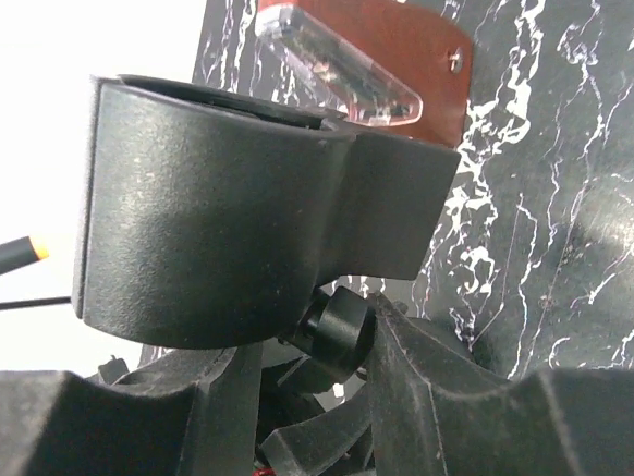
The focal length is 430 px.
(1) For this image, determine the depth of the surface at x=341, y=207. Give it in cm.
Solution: 10.3
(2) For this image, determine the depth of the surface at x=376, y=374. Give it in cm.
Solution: 11.2
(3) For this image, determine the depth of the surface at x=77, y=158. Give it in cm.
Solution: 65.4
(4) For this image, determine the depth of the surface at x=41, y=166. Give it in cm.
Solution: 62.2
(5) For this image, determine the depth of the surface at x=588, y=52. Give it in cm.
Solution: 32.5
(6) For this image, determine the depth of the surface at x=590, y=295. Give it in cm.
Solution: 31.4
